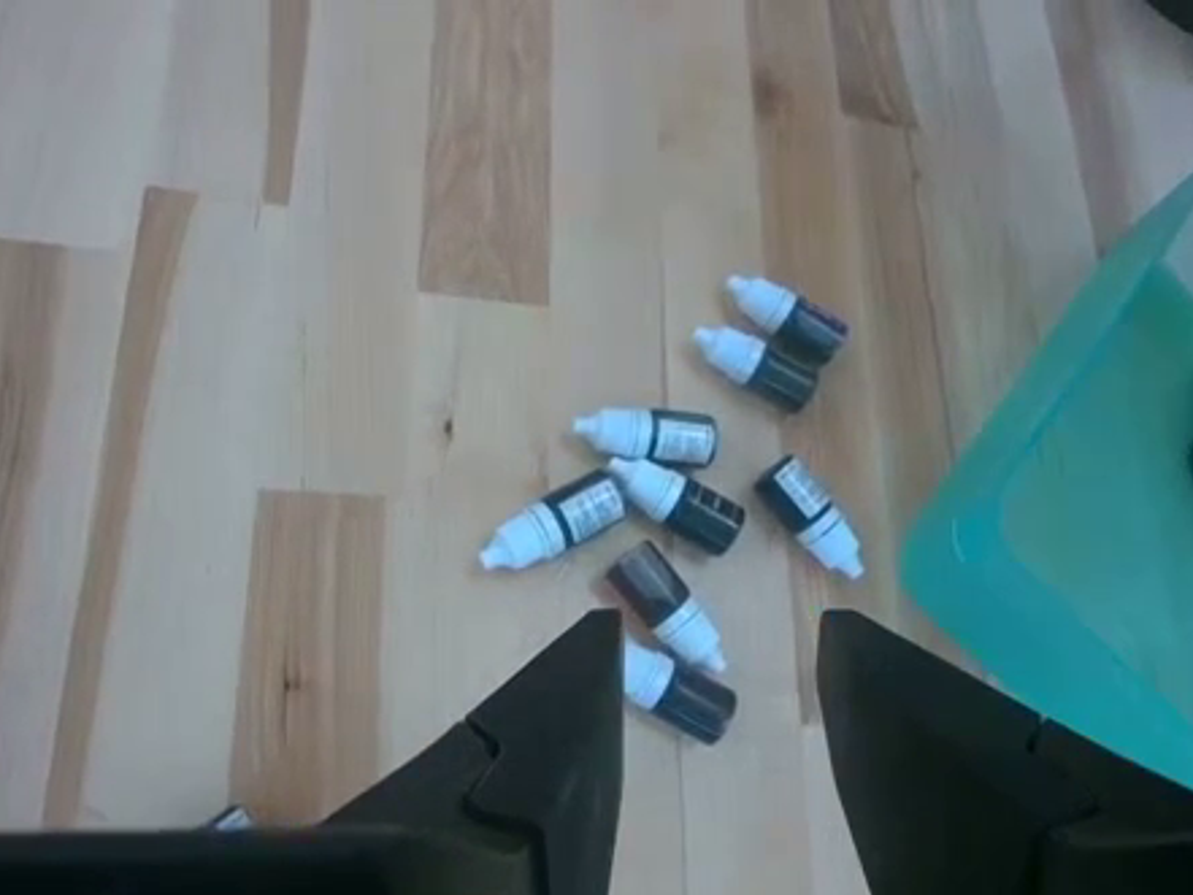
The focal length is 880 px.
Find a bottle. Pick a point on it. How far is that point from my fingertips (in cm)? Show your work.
Where the fingertips would meet: pixel (723, 640), depth ~ 10.9 cm
Bottle: pixel (807, 512), depth ~ 30.2 cm
Ahead = object depth - fingertip depth = 30.2 - 10.9 = 19.3 cm
Right of the fingertips ~ 4.8 cm
Down from the fingertips ~ -1.1 cm
Distance = sqrt(ahead**2 + right**2 + down**2) = sqrt(19.3**2 + 4.8**2 + (-1.1)**2) = 19.9 cm
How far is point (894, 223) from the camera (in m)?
0.379
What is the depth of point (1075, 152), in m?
0.430
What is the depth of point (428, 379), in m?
0.293
